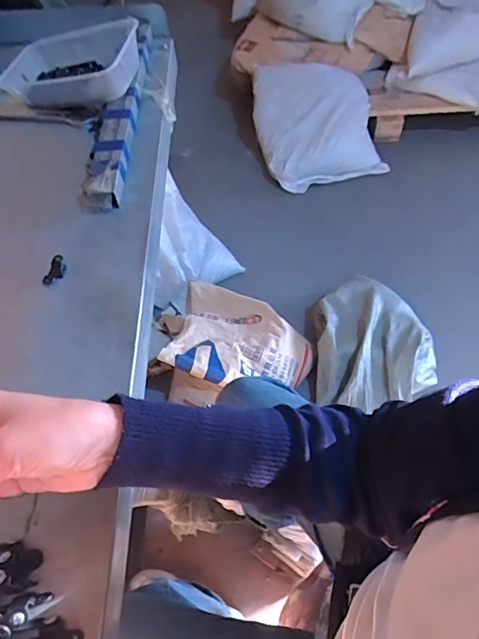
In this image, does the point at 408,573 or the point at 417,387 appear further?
the point at 417,387

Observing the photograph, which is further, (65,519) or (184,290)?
(184,290)

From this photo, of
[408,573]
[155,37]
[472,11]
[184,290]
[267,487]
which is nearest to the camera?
[408,573]

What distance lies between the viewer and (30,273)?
0.465m

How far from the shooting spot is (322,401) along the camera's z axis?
1285 mm

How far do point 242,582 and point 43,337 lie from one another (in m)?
0.817

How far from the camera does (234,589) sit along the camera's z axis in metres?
0.996

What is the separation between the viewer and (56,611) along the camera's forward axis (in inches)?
11.58

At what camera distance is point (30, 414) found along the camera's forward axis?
0.830 feet

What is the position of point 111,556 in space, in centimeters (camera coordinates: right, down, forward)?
(-8.4, 15.7, 31.0)

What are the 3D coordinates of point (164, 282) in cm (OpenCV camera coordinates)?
(-21.5, -9.9, 144.4)

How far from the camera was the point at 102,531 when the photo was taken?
1.045ft

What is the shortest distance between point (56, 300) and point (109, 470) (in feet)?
0.718

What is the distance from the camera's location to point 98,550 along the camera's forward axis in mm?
313

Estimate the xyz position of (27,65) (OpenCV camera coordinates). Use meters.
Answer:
(-0.254, -0.301, 0.640)

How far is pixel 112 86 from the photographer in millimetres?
578

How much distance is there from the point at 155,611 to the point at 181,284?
1007mm

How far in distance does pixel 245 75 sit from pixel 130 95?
1.473m

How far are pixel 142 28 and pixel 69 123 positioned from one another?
0.615 feet

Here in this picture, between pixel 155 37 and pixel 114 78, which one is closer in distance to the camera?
pixel 114 78

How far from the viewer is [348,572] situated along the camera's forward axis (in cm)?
43.9

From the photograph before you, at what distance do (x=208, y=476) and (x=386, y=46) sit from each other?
2004 millimetres

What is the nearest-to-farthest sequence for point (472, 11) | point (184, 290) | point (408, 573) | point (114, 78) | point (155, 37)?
point (408, 573) < point (114, 78) < point (155, 37) < point (184, 290) < point (472, 11)
